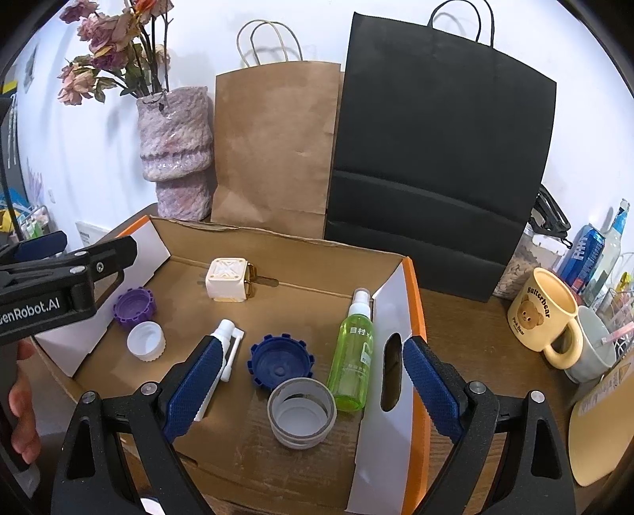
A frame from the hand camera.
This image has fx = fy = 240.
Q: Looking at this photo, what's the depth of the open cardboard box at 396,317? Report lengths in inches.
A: 7.8 inches
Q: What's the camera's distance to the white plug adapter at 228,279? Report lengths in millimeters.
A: 238 millimeters
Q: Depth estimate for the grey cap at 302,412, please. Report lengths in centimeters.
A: 15.8 centimeters
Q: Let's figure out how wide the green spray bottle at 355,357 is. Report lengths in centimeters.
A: 3.2 centimeters
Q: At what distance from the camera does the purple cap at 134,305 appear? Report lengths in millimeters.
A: 214 millimeters
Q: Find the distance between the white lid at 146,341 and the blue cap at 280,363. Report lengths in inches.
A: 5.2 inches
